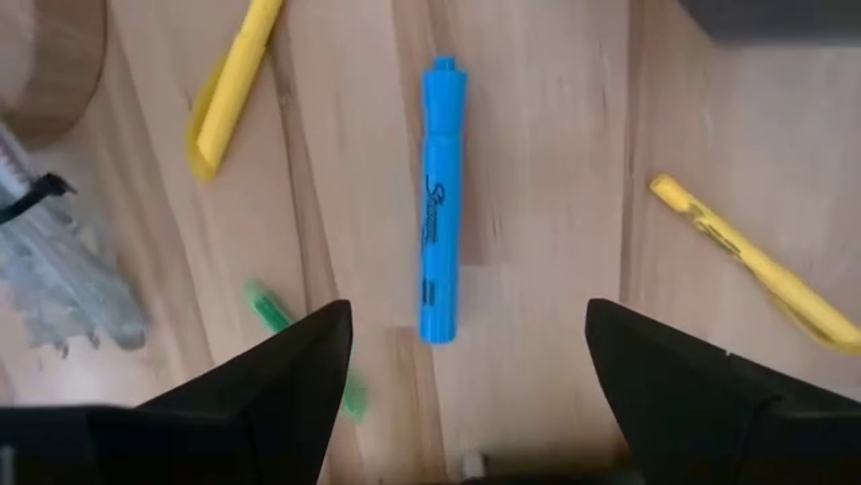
Input: What's the distance to the blue marker at (444, 93) from the camera position? Answer in mm. Return JSON.
Output: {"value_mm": 171}
Input: What's the distance to the yellow marker at (219, 103) from the camera position? Answer in mm. Return JSON.
Output: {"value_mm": 179}
Input: I need the width of the blue marker at (444, 93). Answer in mm. Return JSON.
Output: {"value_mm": 16}
Input: How long is the blue marker at (444, 93) please? Answer in mm. Return JSON.
Output: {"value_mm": 123}
Input: So how far is the yellow marker at (219, 103) from the blue marker at (444, 93)? Answer in mm. Return JSON.
Output: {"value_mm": 93}
